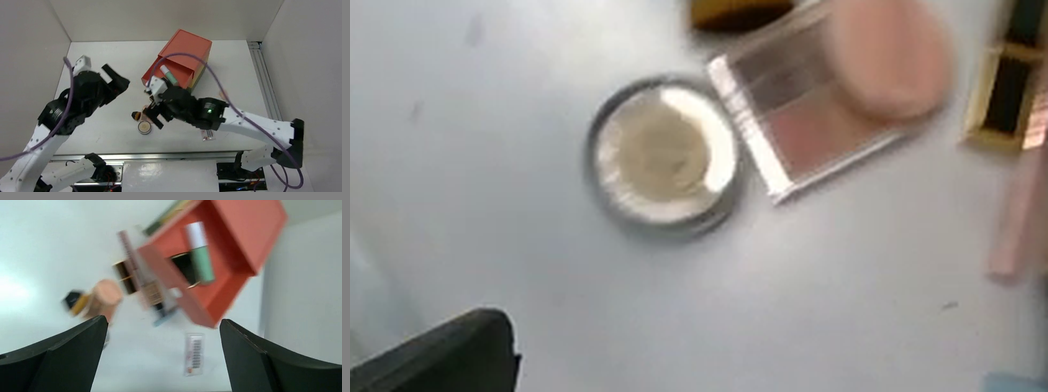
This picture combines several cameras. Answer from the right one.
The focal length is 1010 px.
what is distance between the round compact at <666, 157> and the pink pot at <892, 54>
Measure in cm. A rough figure will do. Answer: 10 cm
what is distance between the blue stick at <1033, 388> and the lipsticks at <1021, 59>
Measure in cm. A rough figure will do. Answer: 13 cm
Width of the round compact at <666, 157> please. Measure in cm. A rough figure will do. Answer: 6 cm
